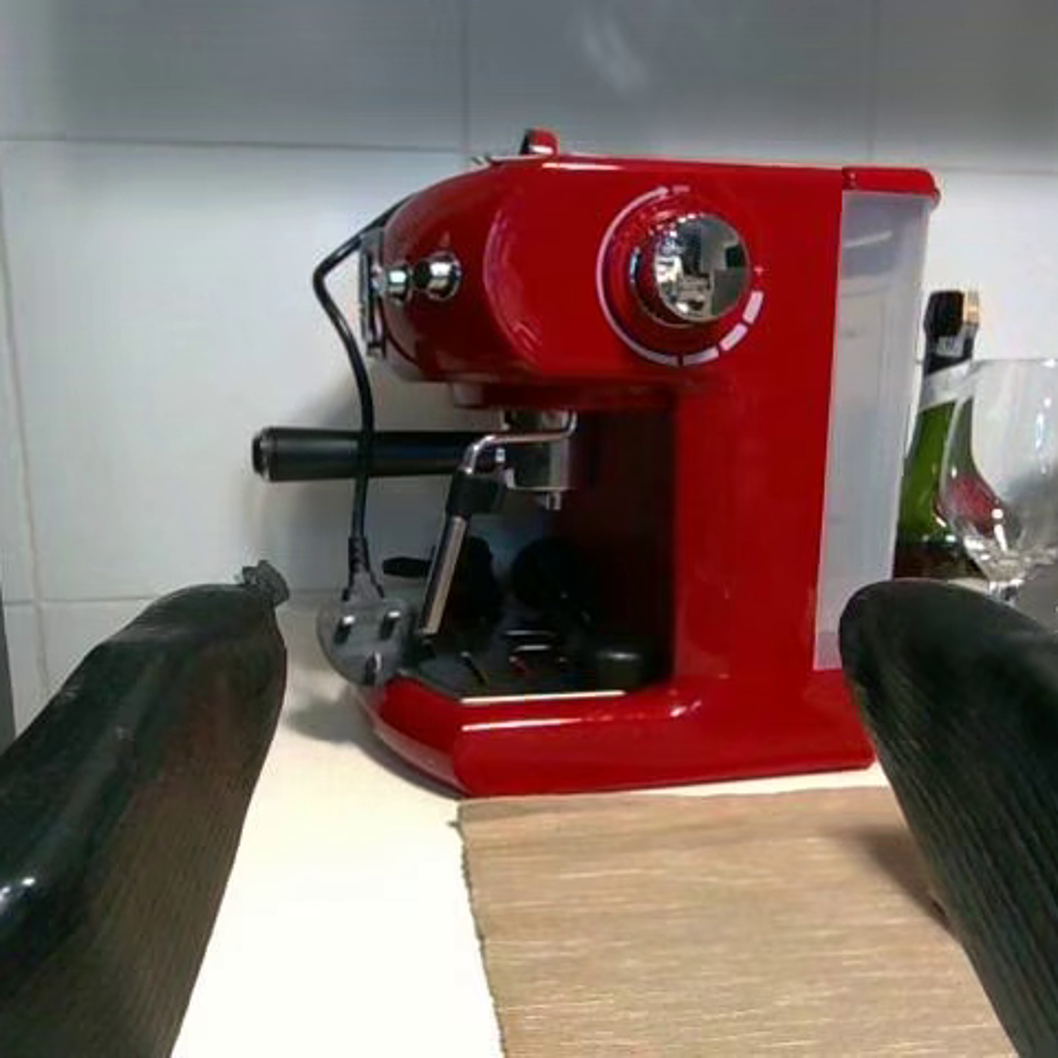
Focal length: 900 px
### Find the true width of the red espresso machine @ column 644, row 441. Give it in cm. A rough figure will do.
The red espresso machine @ column 644, row 441: about 29 centimetres.

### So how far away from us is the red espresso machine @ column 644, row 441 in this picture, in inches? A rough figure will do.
15 inches or so.

